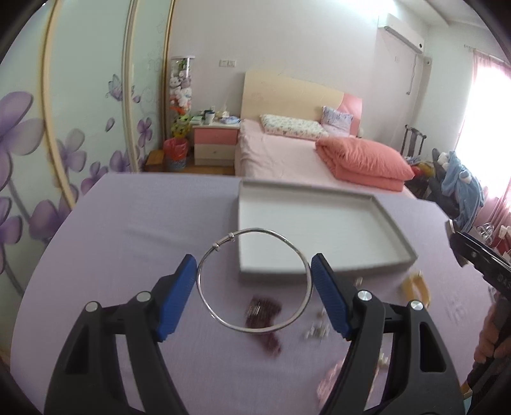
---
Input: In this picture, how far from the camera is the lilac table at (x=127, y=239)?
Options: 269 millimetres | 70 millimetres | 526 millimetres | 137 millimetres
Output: 269 millimetres
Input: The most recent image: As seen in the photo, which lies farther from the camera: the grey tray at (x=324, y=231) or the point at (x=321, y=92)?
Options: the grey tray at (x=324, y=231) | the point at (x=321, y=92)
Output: the point at (x=321, y=92)
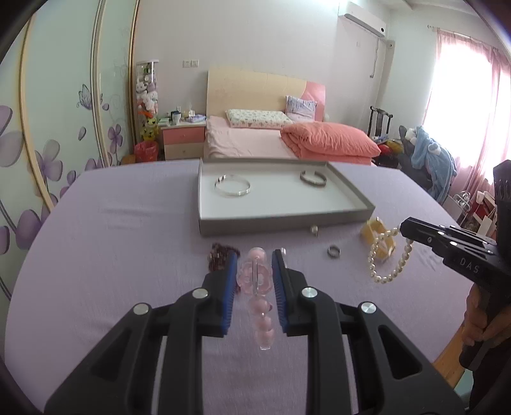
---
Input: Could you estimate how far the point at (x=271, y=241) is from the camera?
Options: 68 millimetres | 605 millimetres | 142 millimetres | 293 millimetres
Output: 293 millimetres
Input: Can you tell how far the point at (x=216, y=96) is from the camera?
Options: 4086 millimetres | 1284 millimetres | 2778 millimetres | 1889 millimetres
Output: 1889 millimetres
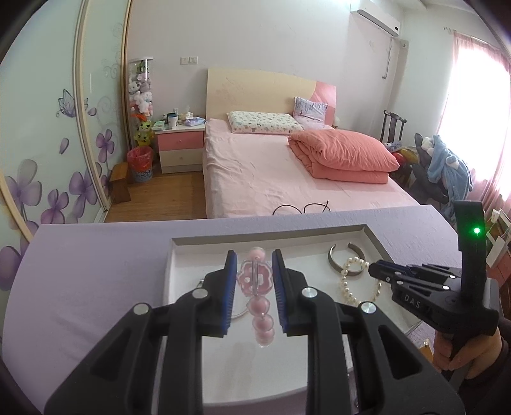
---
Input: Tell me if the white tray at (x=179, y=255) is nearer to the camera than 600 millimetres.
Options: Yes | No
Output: Yes
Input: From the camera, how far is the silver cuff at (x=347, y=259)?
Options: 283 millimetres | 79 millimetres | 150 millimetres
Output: 283 millimetres
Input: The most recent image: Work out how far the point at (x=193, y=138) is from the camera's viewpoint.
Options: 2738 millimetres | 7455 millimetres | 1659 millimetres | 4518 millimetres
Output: 1659 millimetres
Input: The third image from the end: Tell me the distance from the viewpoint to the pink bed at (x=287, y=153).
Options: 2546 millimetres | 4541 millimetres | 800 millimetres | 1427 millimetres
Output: 1427 millimetres
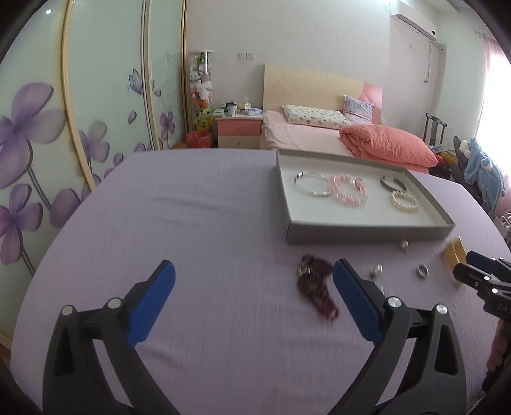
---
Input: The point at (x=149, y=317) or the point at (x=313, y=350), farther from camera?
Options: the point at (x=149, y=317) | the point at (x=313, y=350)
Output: the point at (x=313, y=350)
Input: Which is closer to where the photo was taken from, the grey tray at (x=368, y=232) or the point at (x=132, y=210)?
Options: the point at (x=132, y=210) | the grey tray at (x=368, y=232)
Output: the grey tray at (x=368, y=232)
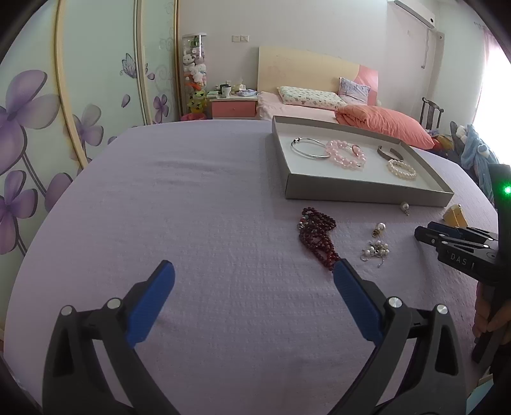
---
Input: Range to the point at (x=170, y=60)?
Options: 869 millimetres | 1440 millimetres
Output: 1440 millimetres
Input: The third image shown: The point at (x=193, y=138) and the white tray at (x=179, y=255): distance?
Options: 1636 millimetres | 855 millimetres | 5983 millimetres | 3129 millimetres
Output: 1636 millimetres
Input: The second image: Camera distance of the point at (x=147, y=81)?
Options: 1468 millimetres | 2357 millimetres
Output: 1468 millimetres
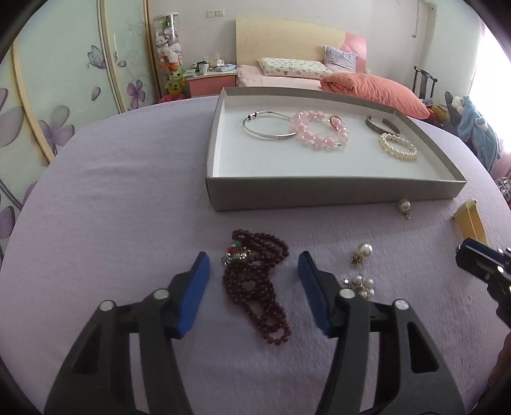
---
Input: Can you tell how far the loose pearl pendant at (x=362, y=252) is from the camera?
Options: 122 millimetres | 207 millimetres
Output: 122 millimetres
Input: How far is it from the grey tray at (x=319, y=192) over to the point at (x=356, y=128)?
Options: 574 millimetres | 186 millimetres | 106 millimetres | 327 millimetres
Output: 186 millimetres
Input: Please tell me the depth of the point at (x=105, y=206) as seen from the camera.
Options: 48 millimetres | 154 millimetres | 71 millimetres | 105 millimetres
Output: 154 millimetres
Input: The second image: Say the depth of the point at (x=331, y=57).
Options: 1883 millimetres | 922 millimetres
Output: 1883 millimetres
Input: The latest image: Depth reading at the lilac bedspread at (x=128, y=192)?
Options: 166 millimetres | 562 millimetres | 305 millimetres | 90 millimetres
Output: 166 millimetres
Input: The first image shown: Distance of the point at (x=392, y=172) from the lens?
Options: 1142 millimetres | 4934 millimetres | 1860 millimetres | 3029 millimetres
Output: 1142 millimetres
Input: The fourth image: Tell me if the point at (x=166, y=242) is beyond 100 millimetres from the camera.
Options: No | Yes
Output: Yes
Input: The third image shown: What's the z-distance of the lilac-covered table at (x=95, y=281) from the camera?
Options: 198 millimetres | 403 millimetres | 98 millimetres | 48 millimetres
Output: 198 millimetres
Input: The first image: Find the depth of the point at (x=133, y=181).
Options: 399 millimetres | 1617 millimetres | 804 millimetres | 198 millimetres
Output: 399 millimetres
